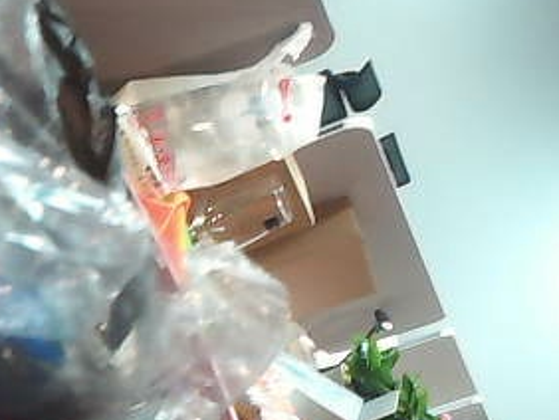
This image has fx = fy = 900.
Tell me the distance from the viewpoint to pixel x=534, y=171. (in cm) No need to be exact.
502 cm
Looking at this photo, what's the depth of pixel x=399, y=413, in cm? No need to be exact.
153 cm
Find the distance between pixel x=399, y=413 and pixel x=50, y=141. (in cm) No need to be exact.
142 cm
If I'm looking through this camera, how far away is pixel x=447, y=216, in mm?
4997 mm
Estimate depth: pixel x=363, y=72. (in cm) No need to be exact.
367 cm
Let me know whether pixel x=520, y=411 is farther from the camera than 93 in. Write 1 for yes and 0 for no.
1
